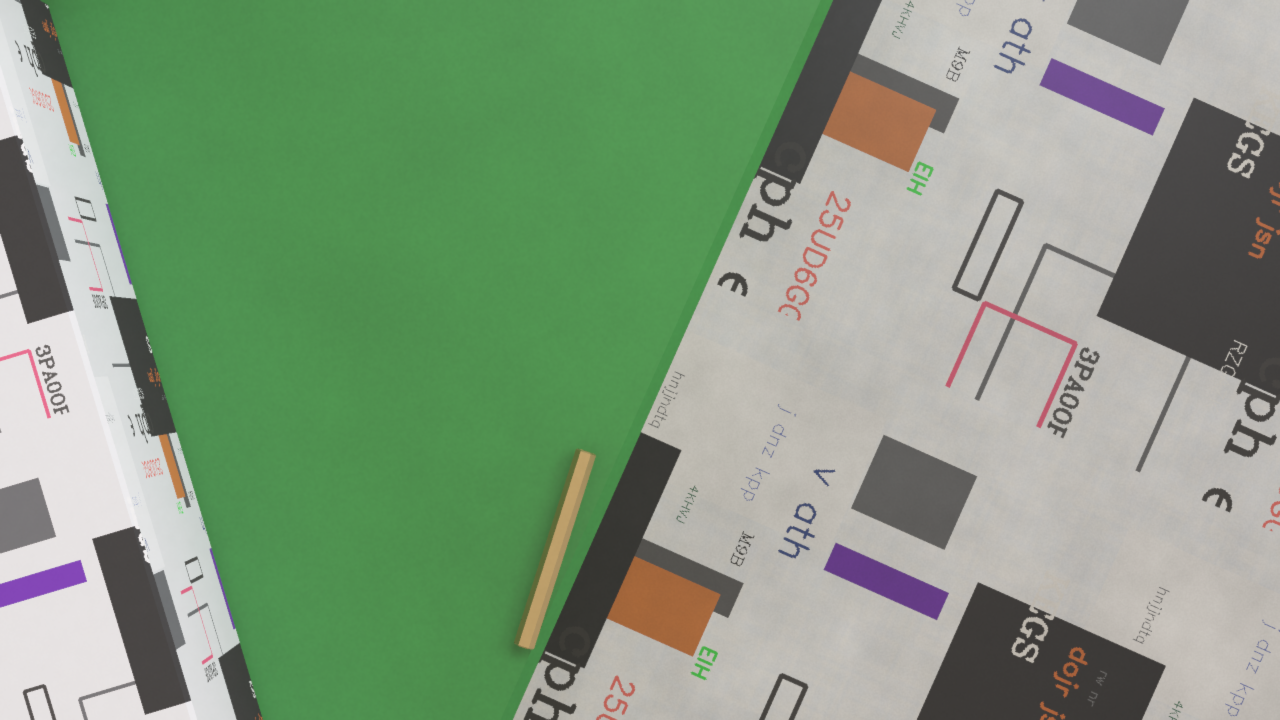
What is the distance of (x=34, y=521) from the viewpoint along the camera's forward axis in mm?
411

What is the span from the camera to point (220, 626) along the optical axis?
454 mm

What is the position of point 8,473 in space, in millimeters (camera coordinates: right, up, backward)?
(-95, -17, -411)

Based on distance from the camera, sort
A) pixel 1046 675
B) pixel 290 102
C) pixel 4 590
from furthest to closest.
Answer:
1. pixel 1046 675
2. pixel 290 102
3. pixel 4 590

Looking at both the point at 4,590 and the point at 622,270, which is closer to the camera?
the point at 4,590

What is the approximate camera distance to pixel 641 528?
1186mm

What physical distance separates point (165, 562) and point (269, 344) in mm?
57

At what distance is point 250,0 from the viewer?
0.468m

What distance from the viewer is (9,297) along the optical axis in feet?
1.347

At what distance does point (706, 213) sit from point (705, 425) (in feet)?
2.365

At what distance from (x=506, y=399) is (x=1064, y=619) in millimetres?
756

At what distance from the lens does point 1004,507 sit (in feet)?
3.892

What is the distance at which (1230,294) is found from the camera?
1186 mm

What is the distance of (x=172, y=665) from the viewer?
411 millimetres

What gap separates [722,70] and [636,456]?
28.53 inches

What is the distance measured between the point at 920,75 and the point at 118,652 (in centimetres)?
81.8

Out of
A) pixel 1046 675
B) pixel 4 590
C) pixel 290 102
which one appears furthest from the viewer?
pixel 1046 675

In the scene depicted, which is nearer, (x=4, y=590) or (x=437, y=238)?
(x=4, y=590)

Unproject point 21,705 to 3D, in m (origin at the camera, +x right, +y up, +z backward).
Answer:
(-0.094, -0.052, -0.411)

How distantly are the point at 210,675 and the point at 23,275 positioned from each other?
7.1 centimetres

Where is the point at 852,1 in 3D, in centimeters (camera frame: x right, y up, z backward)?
(9.3, 15.6, -118.6)

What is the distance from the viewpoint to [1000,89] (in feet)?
3.891

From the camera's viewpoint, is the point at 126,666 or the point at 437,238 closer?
the point at 126,666
